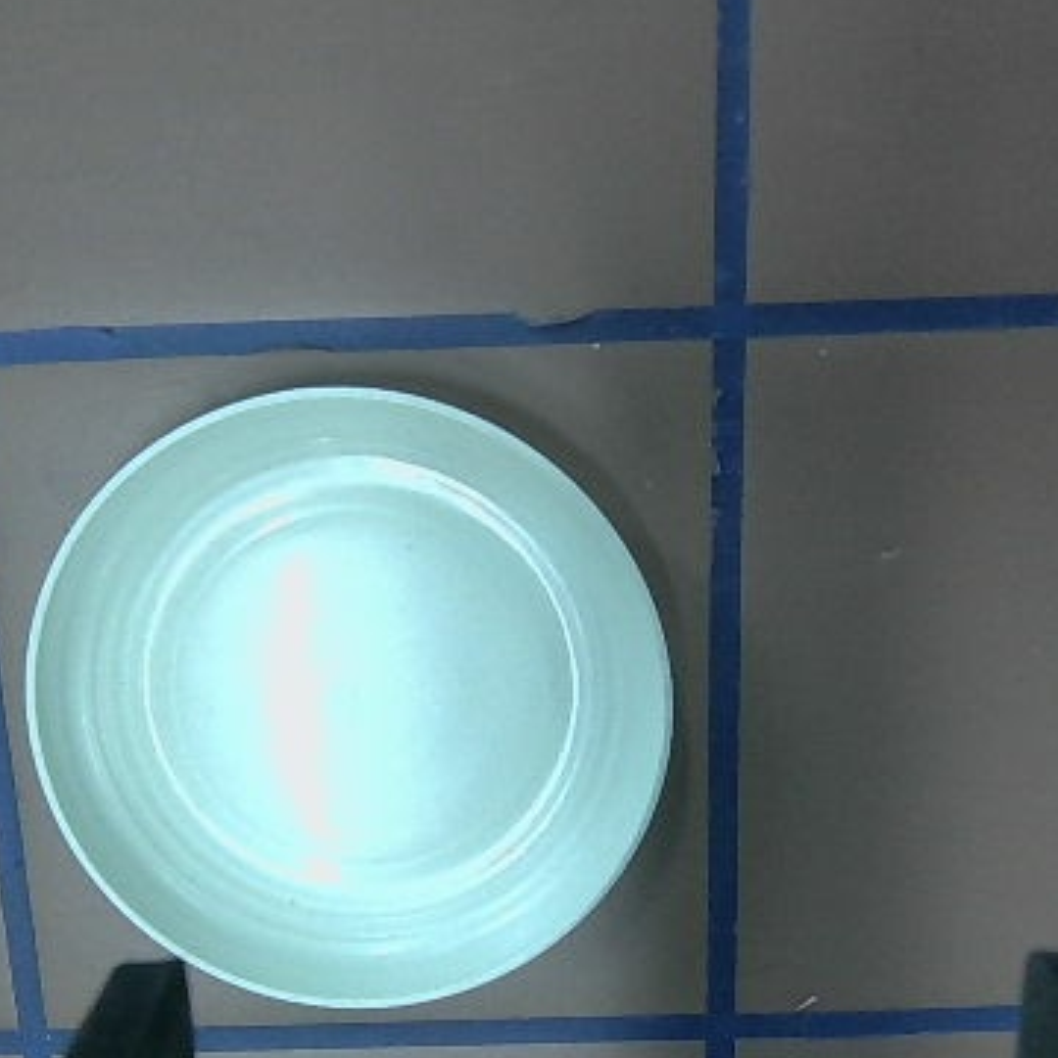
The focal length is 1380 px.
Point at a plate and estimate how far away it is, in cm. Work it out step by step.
Location: (348, 674)
Edges: (27, 697), (671, 697)
Apparent span = 671 − 27 = 644 px
True span ≈ 19.8 cm
Distance = focal length × true span ÷ apparent span = 1380 × 19.8 ÷ 644 = 42.4 cm
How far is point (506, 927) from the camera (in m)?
0.445
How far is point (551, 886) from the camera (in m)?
0.442
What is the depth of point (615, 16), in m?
0.393
